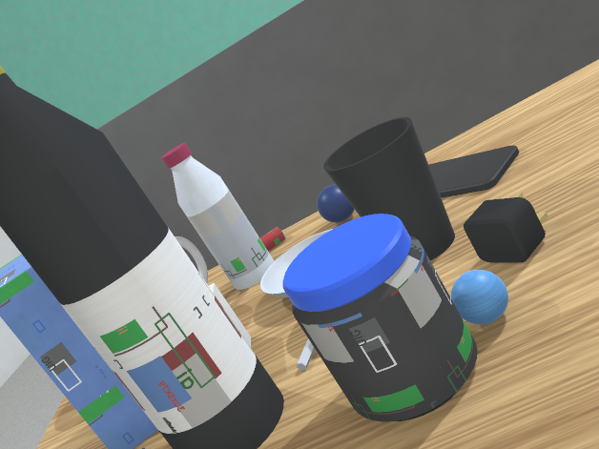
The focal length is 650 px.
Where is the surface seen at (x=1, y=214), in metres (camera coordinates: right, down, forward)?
(-0.181, -0.006, 0.385)

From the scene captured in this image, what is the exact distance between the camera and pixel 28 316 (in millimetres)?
491

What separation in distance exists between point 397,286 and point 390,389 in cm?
6.3

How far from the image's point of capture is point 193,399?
427 mm

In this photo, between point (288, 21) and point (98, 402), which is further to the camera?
point (288, 21)

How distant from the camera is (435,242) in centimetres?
54.5

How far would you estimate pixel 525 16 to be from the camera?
39.43 inches

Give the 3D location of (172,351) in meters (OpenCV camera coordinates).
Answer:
(-0.082, 0.082, 0.416)

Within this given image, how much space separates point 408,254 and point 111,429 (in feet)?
1.00

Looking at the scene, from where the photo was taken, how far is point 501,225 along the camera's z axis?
1.527 feet

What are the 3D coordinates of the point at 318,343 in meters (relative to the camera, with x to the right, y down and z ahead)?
(0.011, 0.071, 0.387)

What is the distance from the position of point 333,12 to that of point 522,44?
29.3 centimetres

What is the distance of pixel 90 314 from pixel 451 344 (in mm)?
222

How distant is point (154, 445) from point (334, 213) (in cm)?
31.1

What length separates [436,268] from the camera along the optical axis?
0.53 metres

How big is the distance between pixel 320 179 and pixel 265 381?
650 millimetres

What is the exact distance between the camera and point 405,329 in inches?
14.46

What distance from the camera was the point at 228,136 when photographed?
105.8 centimetres

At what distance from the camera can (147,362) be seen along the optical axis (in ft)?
1.36
